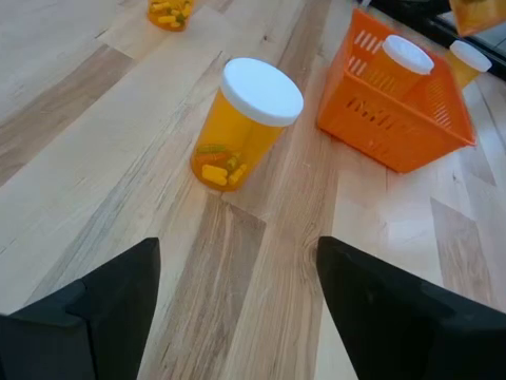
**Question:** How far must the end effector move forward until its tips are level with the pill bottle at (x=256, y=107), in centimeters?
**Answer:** 7

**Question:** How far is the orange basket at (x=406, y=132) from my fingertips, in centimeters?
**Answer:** 22

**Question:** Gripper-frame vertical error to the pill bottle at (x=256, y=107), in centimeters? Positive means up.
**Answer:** 4

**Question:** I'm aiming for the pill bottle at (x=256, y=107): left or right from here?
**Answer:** right

